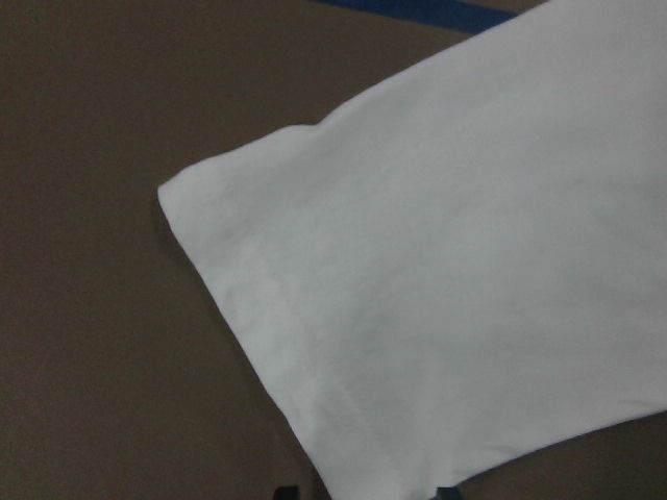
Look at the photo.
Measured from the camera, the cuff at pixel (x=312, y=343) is 16 centimeters away.
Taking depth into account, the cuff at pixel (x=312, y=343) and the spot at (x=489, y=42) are 12 centimeters apart.
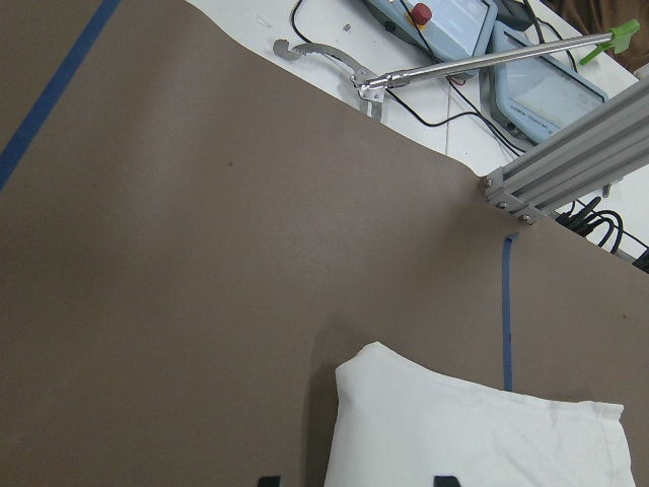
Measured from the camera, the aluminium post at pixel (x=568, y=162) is 41 centimeters away.
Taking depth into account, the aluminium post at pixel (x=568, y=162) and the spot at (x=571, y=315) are 16 centimeters apart.
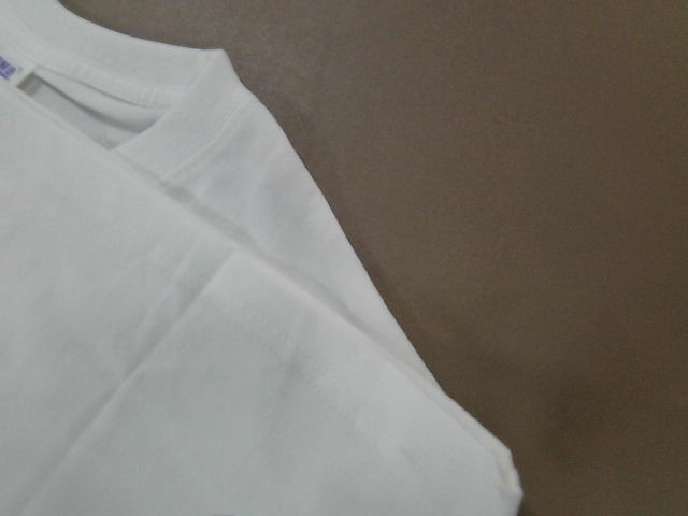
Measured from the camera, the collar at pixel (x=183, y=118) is 20 centimeters away.
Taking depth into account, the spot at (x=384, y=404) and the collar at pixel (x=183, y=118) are 13 centimeters apart.
